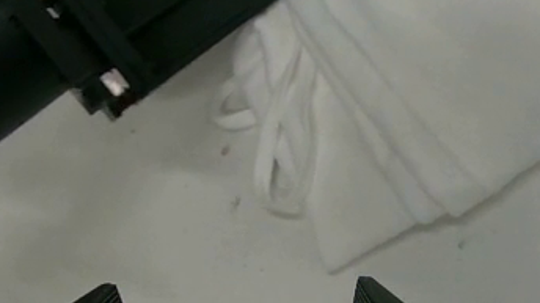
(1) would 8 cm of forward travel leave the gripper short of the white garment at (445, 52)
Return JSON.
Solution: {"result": true}
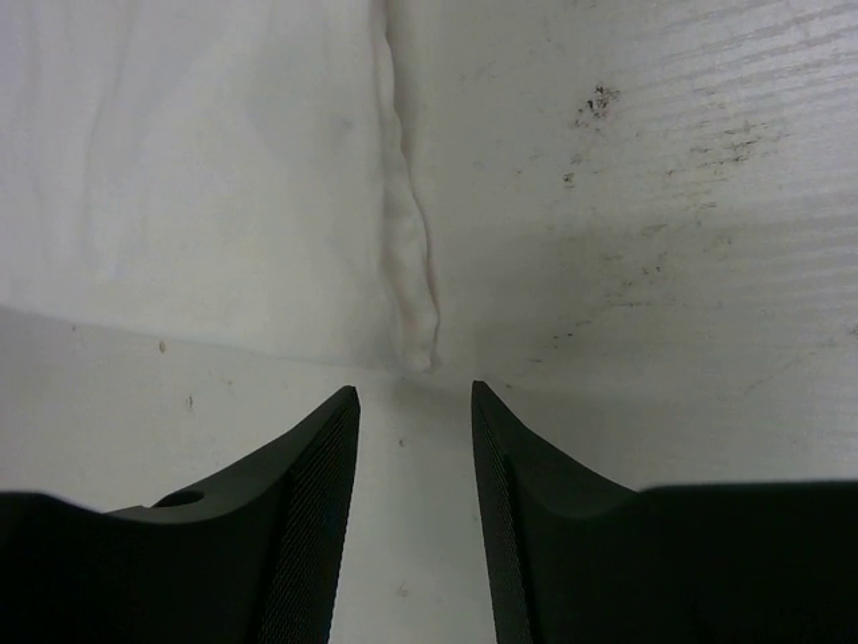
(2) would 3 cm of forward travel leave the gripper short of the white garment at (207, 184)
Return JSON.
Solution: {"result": true}
